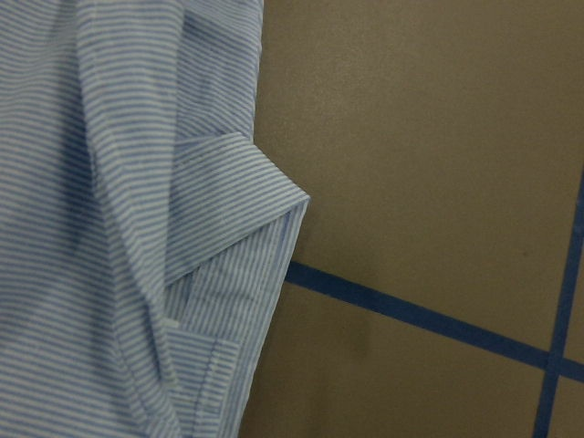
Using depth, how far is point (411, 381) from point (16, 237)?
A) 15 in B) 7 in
B)
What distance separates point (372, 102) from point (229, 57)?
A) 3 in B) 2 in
A)
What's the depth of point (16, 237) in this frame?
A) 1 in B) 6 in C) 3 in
B)
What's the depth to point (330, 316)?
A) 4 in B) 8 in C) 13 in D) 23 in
B)
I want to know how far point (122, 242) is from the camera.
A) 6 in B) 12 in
A)
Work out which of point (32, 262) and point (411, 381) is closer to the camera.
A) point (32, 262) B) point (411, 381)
A)
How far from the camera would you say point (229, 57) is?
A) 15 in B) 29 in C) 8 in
C)
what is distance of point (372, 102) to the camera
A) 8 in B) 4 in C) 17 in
A)
